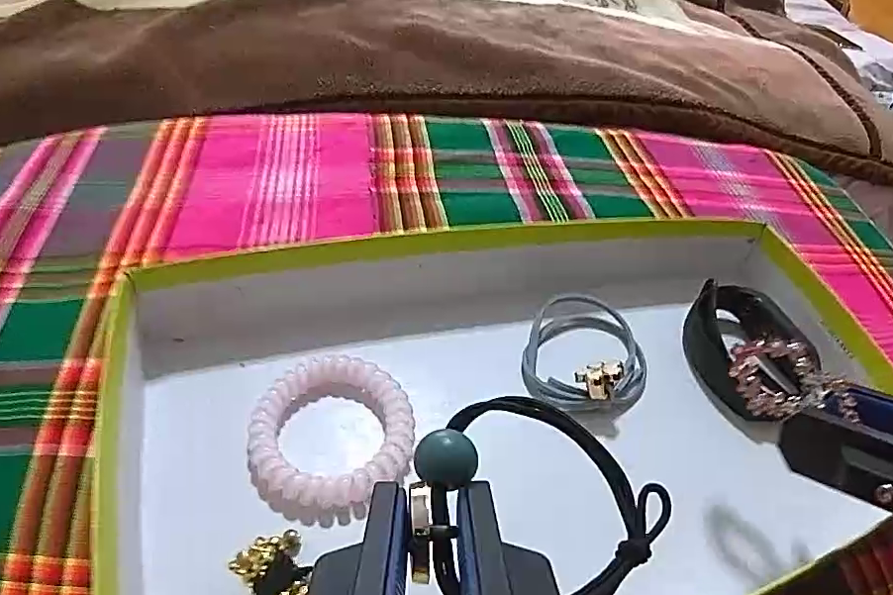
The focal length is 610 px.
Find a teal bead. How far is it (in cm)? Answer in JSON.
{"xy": [446, 456], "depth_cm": 12.0}
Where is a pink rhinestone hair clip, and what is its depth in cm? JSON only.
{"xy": [775, 367], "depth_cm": 16.3}
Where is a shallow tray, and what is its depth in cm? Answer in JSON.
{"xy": [127, 343], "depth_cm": 18.0}
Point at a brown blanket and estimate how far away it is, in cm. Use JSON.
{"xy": [345, 46], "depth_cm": 60.4}
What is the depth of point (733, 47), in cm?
79.2
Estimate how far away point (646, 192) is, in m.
0.323
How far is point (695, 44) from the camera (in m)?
0.771
